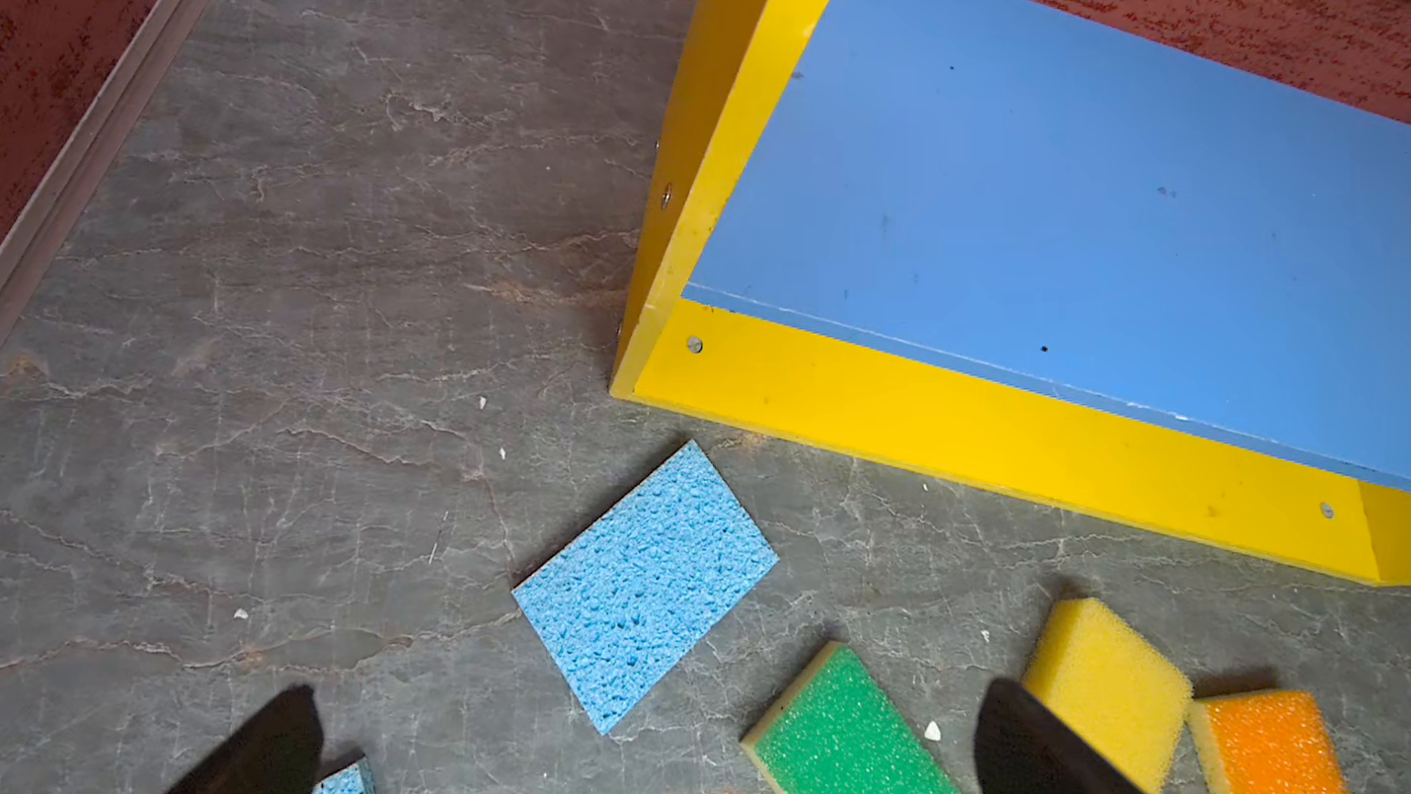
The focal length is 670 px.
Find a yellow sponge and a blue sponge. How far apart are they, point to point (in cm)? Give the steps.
Yellow sponge: at (1105, 680), depth ≈ 35.1 cm
Blue sponge: at (631, 595), depth ≈ 33.5 cm
Offset across the image ≈ 25.4 cm
Depth offset = 35.1 - 33.5 = 1.6 cm
Total distance = √(offset across the image² + depth offset²) = √(25.4² + 1.6²) = 25.5 cm
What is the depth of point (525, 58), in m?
0.453
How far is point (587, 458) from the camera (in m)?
0.369
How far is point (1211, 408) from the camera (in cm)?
27.6
